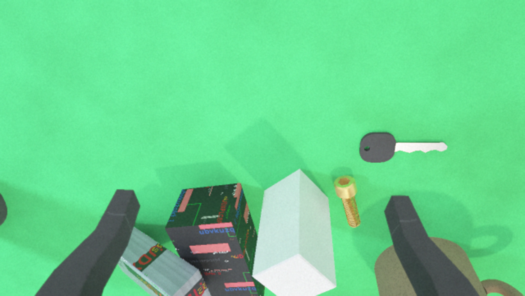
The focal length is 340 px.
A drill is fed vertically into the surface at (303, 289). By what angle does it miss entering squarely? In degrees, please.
0 degrees.
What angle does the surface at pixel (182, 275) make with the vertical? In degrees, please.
0 degrees.
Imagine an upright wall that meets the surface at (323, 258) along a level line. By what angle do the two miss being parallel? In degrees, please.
0 degrees.
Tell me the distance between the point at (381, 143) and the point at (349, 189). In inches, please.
1.5 in.
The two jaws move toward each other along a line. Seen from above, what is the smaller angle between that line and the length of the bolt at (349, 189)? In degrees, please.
71 degrees.
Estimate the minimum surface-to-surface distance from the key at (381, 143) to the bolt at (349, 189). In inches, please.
0.6 in.
